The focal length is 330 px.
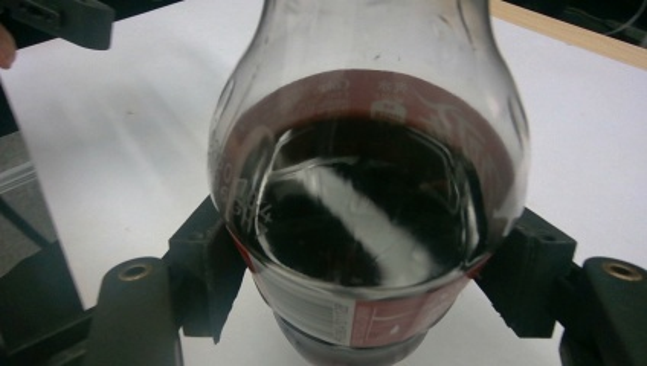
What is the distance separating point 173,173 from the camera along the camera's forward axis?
0.260m

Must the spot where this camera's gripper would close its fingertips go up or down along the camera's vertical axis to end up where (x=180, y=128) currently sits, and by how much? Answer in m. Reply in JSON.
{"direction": "up", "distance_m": 0.054}

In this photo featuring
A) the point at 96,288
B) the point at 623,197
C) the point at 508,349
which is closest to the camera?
the point at 508,349

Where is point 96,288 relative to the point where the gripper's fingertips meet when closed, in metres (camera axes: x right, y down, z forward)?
(-0.147, 0.059, 0.089)

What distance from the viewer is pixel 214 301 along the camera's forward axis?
73mm

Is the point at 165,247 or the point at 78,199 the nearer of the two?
the point at 165,247

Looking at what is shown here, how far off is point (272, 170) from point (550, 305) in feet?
0.222

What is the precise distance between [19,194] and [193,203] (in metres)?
1.166

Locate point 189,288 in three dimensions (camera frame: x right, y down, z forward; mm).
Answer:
(-28, 23, 71)

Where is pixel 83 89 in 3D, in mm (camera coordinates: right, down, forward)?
(-246, -96, 338)

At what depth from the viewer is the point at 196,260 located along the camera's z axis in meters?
0.069

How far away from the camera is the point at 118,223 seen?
231 mm

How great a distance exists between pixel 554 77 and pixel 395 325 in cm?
35.7

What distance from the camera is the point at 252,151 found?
0.069m

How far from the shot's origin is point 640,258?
20.1cm

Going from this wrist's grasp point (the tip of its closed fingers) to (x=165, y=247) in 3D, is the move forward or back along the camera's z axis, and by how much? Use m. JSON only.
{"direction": "forward", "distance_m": 0.104}

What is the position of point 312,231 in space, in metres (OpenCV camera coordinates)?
(-0.002, 0.009, 0.064)

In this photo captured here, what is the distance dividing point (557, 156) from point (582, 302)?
0.239 m

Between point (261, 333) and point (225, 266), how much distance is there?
12.1 centimetres

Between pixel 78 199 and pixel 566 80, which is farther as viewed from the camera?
pixel 566 80

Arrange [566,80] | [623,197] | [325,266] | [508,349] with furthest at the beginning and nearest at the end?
[566,80] → [623,197] → [508,349] → [325,266]

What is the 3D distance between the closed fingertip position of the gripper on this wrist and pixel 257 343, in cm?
11.3

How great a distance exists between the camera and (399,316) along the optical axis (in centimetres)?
6.6

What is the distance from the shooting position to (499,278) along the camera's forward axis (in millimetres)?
82

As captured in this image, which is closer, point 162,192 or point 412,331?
point 412,331

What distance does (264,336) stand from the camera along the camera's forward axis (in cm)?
18.0
